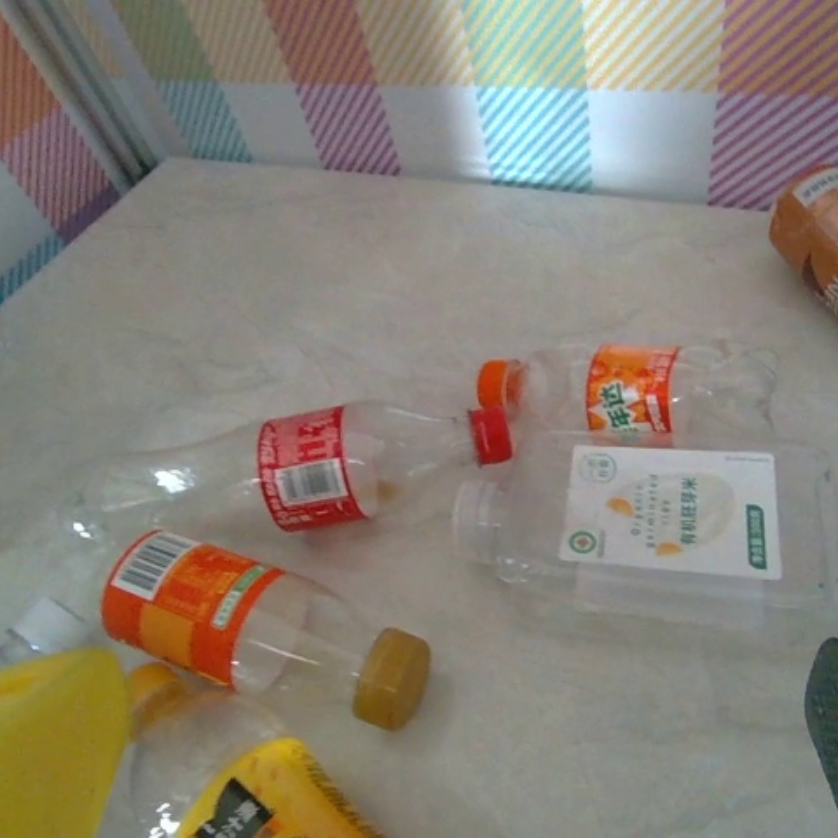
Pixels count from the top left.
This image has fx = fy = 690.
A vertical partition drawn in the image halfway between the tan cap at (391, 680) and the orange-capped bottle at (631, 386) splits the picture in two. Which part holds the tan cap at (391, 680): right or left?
left
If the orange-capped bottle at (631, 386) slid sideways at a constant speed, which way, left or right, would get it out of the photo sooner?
right
